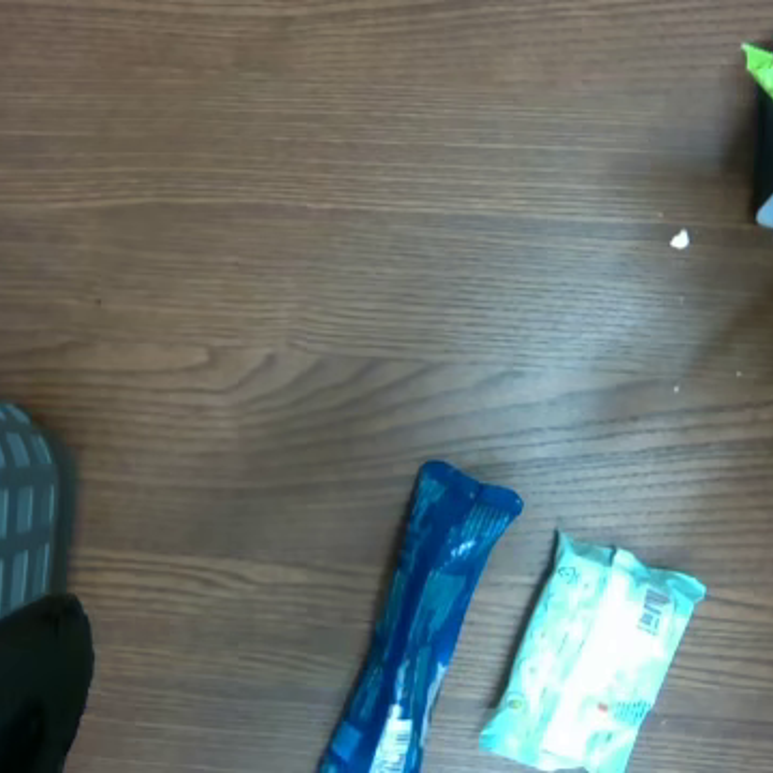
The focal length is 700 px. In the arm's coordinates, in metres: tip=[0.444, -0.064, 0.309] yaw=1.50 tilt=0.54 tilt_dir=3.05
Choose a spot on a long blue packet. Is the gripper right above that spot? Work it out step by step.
Long blue packet: pixel (467, 512)
Where the gripper would land: (438, 494)
Error right in the picture ≈ 0.016 m
Error up in the picture ≈ -0.009 m
Picture right, in the arm's axes = (cos(yaw), sin(yaw)) = (cos(1.50), sin(1.50)) = (0.071, 0.997)
Picture up, in the arm's axes = (-sin(yaw), cos(yaw)) = (-0.997, 0.071)
Move = error right × picture right + error up × picture up = 0.016 × (0.071, 0.997) + (-0.009) × (-0.997, 0.071) = (0.010, 0.015) m
New position = tip + move = (0.444, -0.064) + (0.010, 0.015) = (0.454, -0.049) m
Distance to move = √(0.010² + 0.015²) = 0.018 m
Lined up (within 0.02 m)? 0.018 < 0.02, so yes
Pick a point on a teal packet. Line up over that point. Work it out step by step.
Teal packet: pixel (613, 610)
Where the gripper would land: (438, 494)
Error right in the picture ≈ 0.095 m
Error up in the picture ≈ -0.060 m
Picture right, in the arm's axes = (cos(yaw), sin(yaw)) = (cos(1.50), sin(1.50)) = (0.071, 0.997)
Picture up, in the arm's axes = (-sin(yaw), cos(yaw)) = (-0.997, 0.071)
Move = error right × picture right + error up × picture up = 0.095 × (0.071, 0.997) + (-0.060) × (-0.997, 0.071) = (0.067, 0.090) m
New position = tip + move = (0.444, -0.064) + (0.067, 0.090) = (0.511, 0.026) m
Distance to move = √(0.067² + 0.090²) = 0.112 m
Lined up to begin with (within 0.02 m)? 0.112 ≥ 0.02, so no
